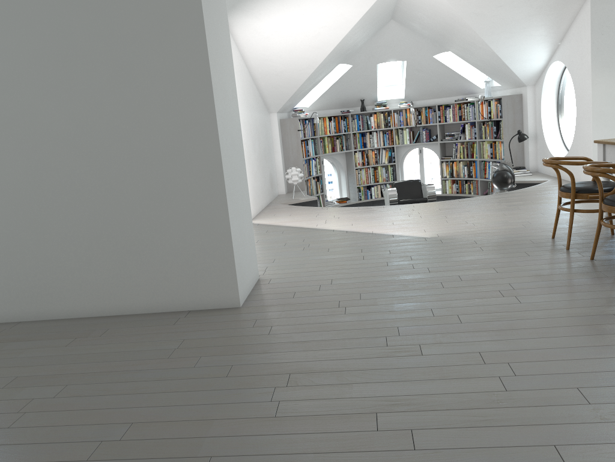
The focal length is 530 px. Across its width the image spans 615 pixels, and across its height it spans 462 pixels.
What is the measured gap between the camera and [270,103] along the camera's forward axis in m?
9.17

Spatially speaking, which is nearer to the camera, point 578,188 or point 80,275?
point 80,275

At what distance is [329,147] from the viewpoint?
1108 cm

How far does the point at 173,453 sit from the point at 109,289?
1988 mm

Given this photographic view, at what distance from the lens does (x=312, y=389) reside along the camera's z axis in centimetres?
248

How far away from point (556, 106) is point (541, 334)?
7.09 m

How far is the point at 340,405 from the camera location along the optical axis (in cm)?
232

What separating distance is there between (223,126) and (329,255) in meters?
1.78

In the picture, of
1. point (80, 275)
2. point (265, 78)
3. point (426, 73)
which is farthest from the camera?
point (426, 73)

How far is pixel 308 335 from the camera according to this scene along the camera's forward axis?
311cm

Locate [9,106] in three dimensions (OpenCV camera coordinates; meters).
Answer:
(-2.04, -0.74, 3.65)

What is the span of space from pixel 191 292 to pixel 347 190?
27.1ft

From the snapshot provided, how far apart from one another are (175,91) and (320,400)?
2.21 m

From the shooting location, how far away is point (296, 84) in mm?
8566

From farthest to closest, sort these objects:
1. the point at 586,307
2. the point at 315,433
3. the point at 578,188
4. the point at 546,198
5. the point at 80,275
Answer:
the point at 546,198
the point at 578,188
the point at 80,275
the point at 586,307
the point at 315,433

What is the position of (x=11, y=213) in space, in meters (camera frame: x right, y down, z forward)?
(-2.11, -0.01, 3.79)

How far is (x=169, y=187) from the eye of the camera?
11.9 ft

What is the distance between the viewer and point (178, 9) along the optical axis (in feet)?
11.2

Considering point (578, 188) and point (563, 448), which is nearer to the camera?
point (563, 448)

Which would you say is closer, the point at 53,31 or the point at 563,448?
the point at 563,448

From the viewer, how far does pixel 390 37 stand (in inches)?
382

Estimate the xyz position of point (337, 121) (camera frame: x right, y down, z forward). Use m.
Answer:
(0.63, -1.96, 11.14)

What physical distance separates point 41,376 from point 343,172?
926 centimetres
